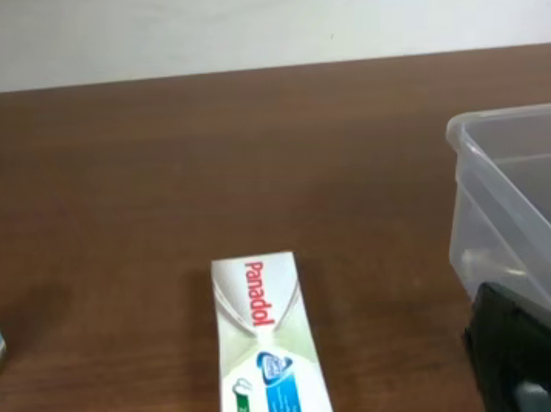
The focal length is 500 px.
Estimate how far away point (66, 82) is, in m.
0.611
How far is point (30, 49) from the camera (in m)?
0.589
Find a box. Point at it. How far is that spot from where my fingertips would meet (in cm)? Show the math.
Where the fingertips would meet: at (227, 313), depth: about 9.5 cm
Box: at (270, 363), depth: about 23.9 cm
Ahead = object depth - fingertip depth = 23.9 - 9.5 = 14.4 cm
Right of the fingertips: about 1.9 cm
Down from the fingertips: about 7.5 cm
Distance = sqrt(ahead^2 + right^2 + down^2) = sqrt(14.4^2 + 1.9^2 + 7.5^2) = 16.3 cm
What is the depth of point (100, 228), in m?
0.377
